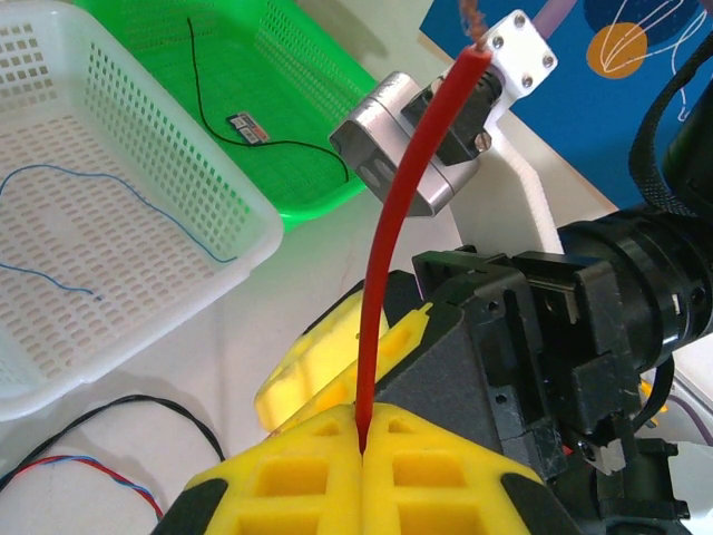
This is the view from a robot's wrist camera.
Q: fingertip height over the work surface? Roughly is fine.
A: 34 cm.
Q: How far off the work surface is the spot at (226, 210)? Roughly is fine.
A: 7 cm.
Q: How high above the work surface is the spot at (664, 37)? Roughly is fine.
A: 30 cm.
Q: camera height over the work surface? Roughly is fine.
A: 43 cm.
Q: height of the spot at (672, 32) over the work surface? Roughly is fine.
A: 30 cm.
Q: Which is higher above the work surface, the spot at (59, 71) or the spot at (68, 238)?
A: The spot at (59, 71).
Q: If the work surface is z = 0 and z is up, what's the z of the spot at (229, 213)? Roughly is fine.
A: 7 cm.
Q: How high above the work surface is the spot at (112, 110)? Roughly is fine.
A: 4 cm.
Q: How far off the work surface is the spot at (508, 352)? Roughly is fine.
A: 34 cm.
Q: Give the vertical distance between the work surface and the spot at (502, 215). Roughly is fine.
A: 34 cm.
